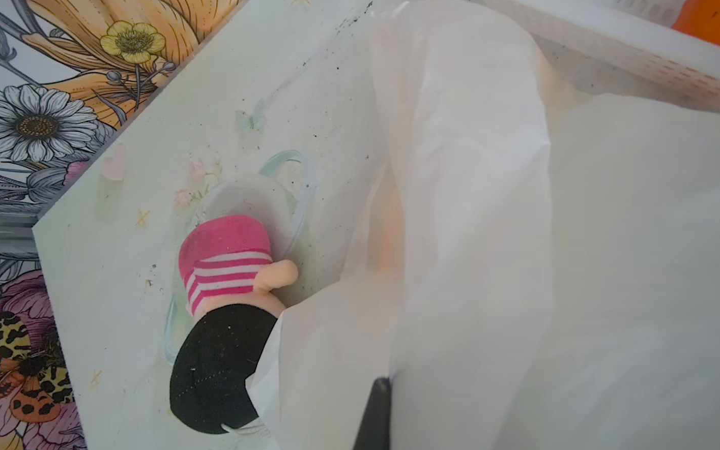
Distance of the spot at pixel (124, 167) from camera < 30 centimeters? Answer in JSON.
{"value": false}
Tell me how far into the scene the spot at pixel (199, 137) sits, measured from the camera. (in centimeters) Answer in JSON.
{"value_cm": 43.9}
Determine whether the spot at pixel (190, 338) is located at a distance greater than 20 centimeters from the camera. Answer in JSON.
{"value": true}
